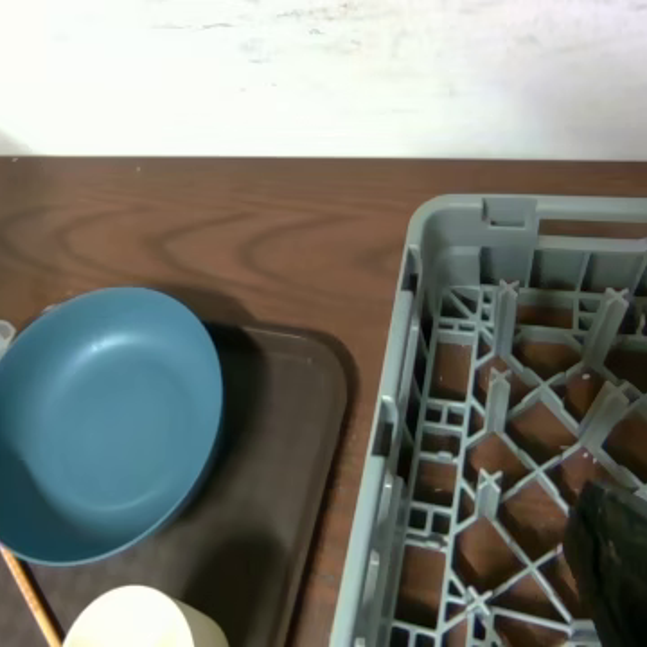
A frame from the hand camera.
Input: How far ahead, along the approach direction, is the round dark blue dish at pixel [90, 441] from the gripper fingers?
Output: 29.9 centimeters.
Input: The round dark blue dish is to the right of the end effector, true?
Output: No.
